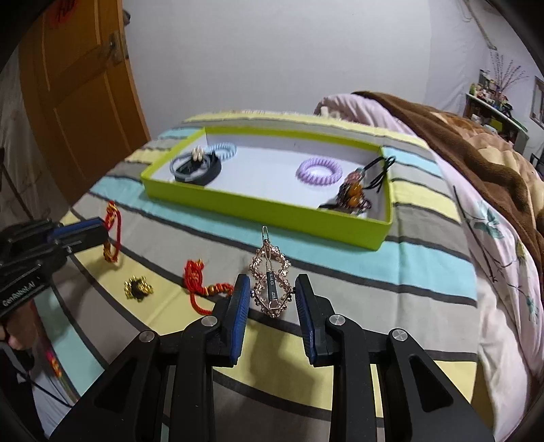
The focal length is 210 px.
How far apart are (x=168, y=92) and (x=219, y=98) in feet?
1.15

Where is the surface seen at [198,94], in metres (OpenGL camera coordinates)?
(-0.453, 0.843, -1.065)

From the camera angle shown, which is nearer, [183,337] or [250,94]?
[183,337]

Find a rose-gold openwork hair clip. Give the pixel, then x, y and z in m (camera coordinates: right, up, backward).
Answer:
[270, 268], at (0.000, -0.027, -0.138)

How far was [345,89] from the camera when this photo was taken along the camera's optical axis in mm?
1134

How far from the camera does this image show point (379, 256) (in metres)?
0.16

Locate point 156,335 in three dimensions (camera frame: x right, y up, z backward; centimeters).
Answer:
(-4.5, -4.3, -6.6)

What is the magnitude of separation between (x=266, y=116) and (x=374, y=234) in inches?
14.77

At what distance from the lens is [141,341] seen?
0.06 metres

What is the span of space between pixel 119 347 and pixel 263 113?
0.50m

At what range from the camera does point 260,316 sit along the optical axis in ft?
0.45

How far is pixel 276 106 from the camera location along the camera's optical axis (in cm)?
120.2

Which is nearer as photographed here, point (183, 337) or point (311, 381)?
point (183, 337)

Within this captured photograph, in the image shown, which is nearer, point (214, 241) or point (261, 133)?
point (214, 241)

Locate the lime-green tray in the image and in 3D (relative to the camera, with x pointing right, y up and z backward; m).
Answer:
(272,212), at (0.001, 0.014, -0.179)

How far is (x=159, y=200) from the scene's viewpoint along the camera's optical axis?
238 mm

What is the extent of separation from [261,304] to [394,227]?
14.9cm

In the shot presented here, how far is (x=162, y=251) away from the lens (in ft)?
0.60

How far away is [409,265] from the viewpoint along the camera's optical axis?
0.15m
